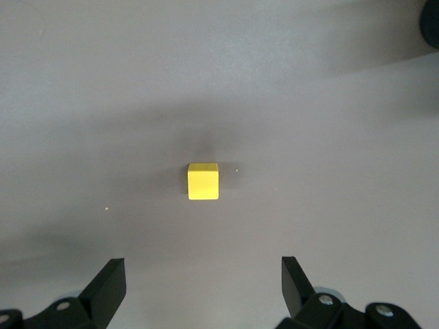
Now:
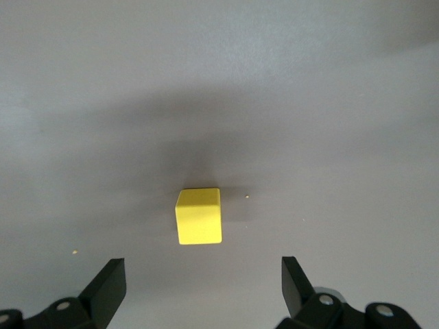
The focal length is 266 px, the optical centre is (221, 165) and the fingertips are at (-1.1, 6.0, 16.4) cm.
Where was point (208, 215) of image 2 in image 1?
[209, 178]
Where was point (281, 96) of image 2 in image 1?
[263, 99]
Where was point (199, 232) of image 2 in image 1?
[202, 190]
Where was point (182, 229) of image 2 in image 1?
[191, 187]
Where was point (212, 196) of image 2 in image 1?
[212, 166]
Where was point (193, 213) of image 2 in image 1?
[199, 176]
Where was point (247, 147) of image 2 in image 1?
[239, 134]
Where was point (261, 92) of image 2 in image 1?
[249, 96]
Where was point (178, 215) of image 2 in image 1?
[189, 177]
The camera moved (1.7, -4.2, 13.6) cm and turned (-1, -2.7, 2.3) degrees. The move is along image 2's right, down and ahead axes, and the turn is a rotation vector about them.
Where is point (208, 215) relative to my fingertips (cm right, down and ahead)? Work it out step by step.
In image 1: (209, 178)
Lens distortion: small
Without the rotation = (209, 178) rotated by (1, 2.7, -2.3) degrees = (222, 174)
Shift in y = 174 - 215 = -41 px
Pixels from centre = 174 - 165 = 9 px
Depth = (focal length * move down - pixels from centre * move ahead) / shift = (266 * (-4.2) - 9 * 13.6) / (-41) = (-1117.2 - 122.4) / (-41) = -1239.6 / (-41) = 30.2 cm
Right of the camera = (x - centre x) * depth / focal length = (208 - 221) * 30.2 / 266 = -1.5 cm
Down from the camera = (y - centre y) * depth / focal length = (215 - 165) * 30.2 / 266 = 5.7 cm
Offset = (right, down, depth) - fingertips = (-1.5, 5.7, 30.2) - (-1.1, 6.0, 16.4) = (-0.4, -0.3, 13.8) cm
Between the fingers? no
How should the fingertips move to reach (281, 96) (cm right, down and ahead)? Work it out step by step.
In image 1: (263, 99)
Lens distortion: small
Without the rotation = (263, 99) rotated by (1, 2.7, -2.3) degrees = (273, 92)
Shift in x = 273 - 281 = -8 px, too small to triangulate
Estimated depth: about 30.2 cm
Right of the camera = (x - centre x) * depth / focal length = (281 - 221) * 30.2 / 266 = 6.8 cm
Down from the camera = (y - centre y) * depth / focal length = (96 - 165) * 30.2 / 266 = -7.8 cm
Offset = (right, down, depth) - fingertips = (6.8, -7.8, 30.2) - (-1.1, 6.0, 16.4) = (7.9, -13.8, 13.8) cm
Between the fingers? no
